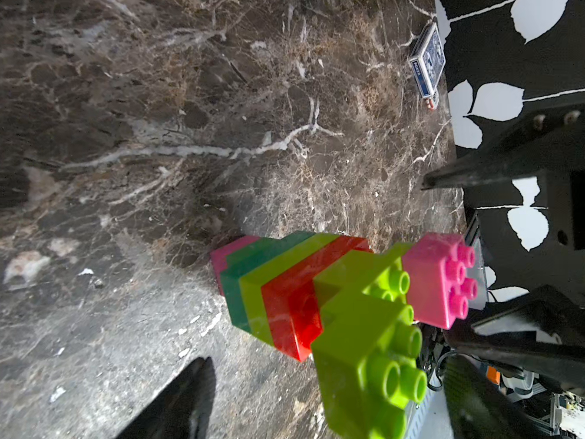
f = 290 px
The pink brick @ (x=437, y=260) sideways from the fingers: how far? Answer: 5 cm to the right to line up with the pink brick @ (x=437, y=260).
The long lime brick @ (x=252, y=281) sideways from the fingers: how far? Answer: 4 cm to the left to line up with the long lime brick @ (x=252, y=281).
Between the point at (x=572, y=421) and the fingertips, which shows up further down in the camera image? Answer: In the camera image, the point at (x=572, y=421) appears further down.
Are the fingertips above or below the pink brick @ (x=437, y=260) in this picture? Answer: The fingertips appear below the pink brick @ (x=437, y=260) in the picture.
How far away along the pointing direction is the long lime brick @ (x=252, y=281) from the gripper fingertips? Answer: 5 cm more.
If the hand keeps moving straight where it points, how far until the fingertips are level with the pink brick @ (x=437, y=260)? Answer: Roughly 4 cm.
